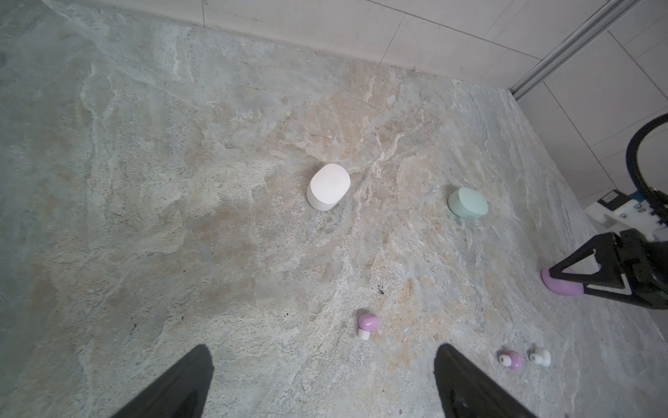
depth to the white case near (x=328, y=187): 10in
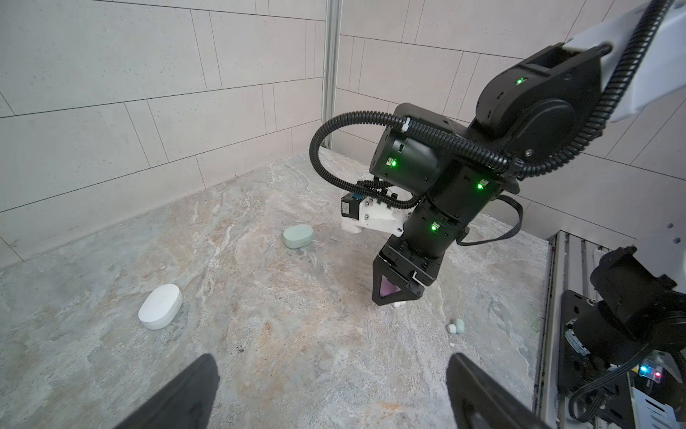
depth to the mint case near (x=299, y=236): 18in
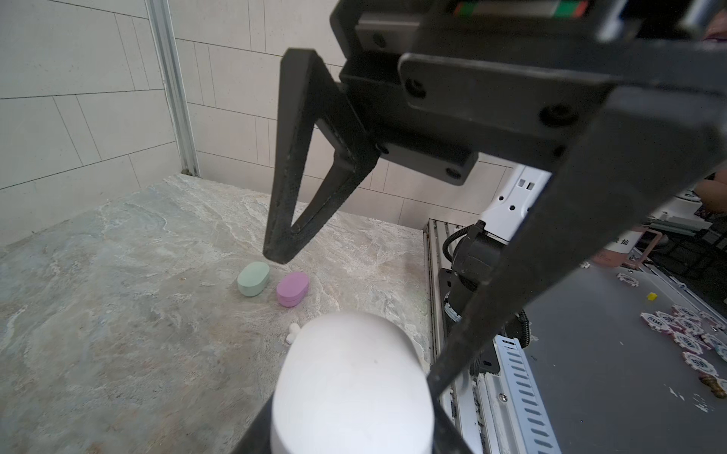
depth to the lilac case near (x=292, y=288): 16in
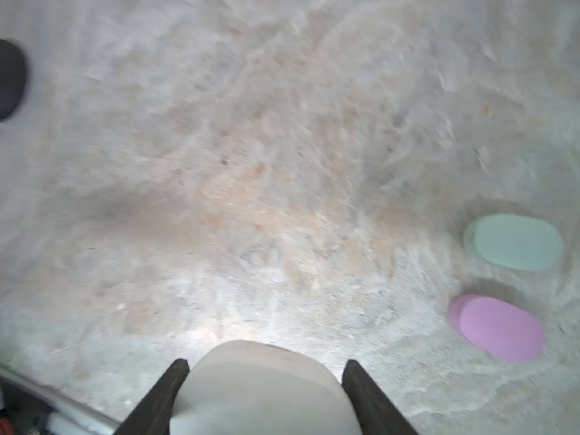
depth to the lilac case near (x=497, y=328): 8in
